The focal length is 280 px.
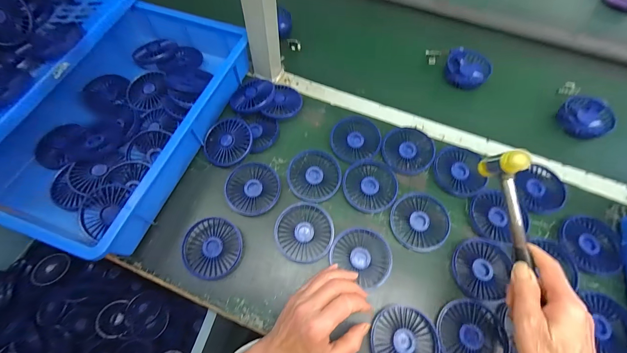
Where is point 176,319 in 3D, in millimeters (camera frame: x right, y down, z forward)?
(-360, 376, 725)

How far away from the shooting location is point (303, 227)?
16.71 inches

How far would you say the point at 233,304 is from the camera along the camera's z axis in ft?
1.267

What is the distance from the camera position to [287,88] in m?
0.517

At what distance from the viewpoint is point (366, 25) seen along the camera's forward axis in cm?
78.0

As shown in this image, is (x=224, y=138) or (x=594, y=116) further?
(x=594, y=116)

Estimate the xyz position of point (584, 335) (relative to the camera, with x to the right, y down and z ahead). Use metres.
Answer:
(0.250, 0.147, 0.255)

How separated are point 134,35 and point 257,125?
13.00 inches

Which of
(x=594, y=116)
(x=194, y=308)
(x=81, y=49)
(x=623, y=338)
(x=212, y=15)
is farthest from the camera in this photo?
(x=212, y=15)

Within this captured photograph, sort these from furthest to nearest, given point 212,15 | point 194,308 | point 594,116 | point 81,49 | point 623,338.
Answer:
1. point 212,15
2. point 194,308
3. point 594,116
4. point 81,49
5. point 623,338

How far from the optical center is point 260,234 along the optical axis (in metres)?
0.432

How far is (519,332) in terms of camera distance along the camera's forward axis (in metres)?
0.273

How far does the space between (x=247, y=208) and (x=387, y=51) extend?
644 millimetres

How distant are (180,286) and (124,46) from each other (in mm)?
491

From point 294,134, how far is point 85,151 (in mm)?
346

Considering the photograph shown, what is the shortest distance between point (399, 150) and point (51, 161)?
58.4 cm

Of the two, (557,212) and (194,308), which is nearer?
(557,212)

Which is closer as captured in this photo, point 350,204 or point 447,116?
point 350,204

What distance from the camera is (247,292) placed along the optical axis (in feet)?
1.298

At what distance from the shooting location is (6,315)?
73.7 centimetres

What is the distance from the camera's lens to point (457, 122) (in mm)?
778

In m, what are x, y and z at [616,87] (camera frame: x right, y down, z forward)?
(0.725, -0.213, 0.660)
